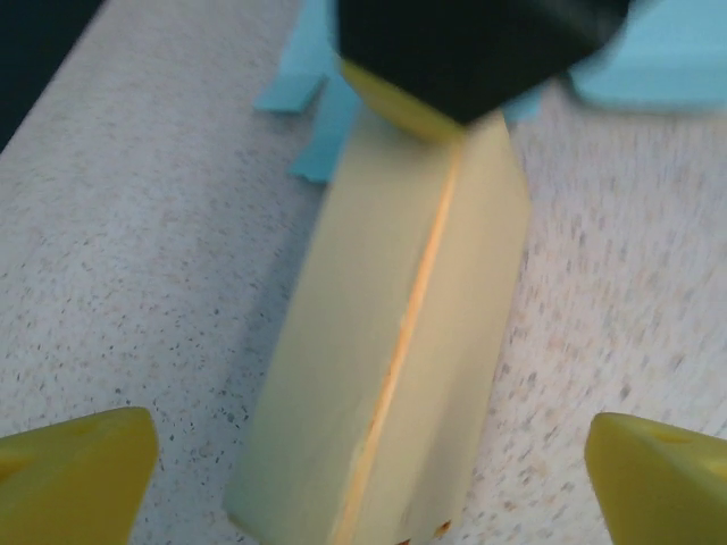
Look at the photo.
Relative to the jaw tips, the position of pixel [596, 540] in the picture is lower.
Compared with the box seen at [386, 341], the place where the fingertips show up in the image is lower.
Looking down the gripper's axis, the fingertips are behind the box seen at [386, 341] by 2.8 cm.
